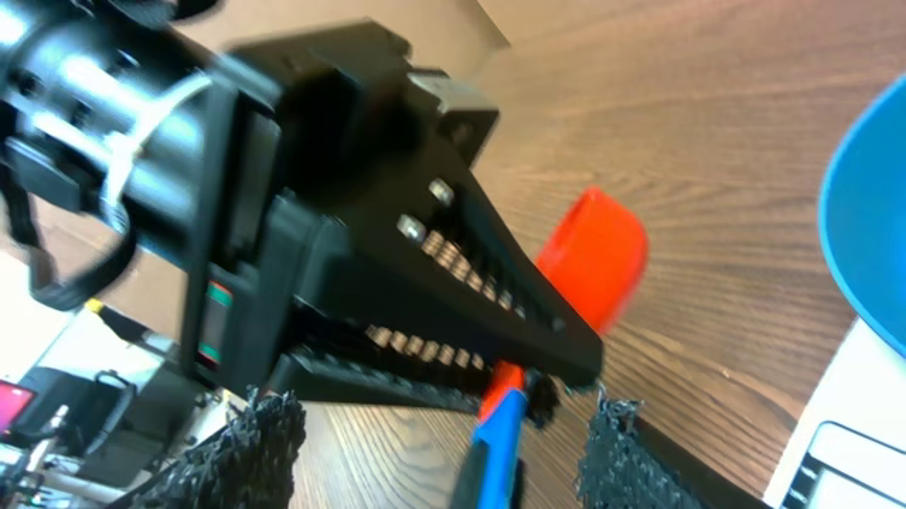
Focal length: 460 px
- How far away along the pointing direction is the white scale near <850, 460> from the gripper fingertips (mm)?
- 60 millimeters.
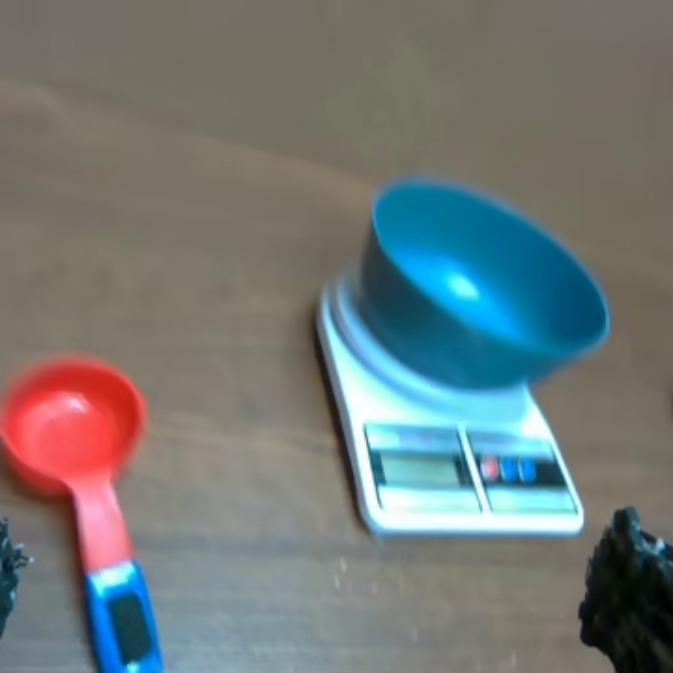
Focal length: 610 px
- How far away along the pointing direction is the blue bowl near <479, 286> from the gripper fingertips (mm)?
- 370 millimeters.
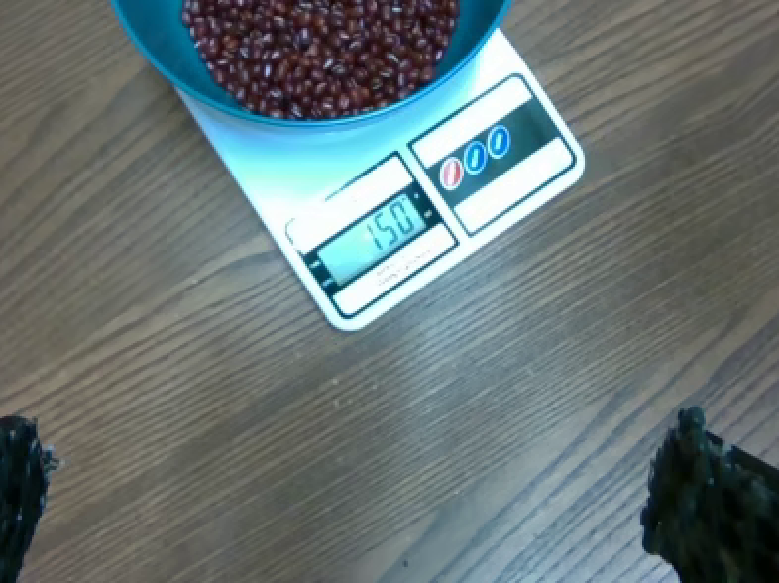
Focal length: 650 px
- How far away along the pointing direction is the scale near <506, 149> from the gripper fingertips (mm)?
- 233 millimeters.
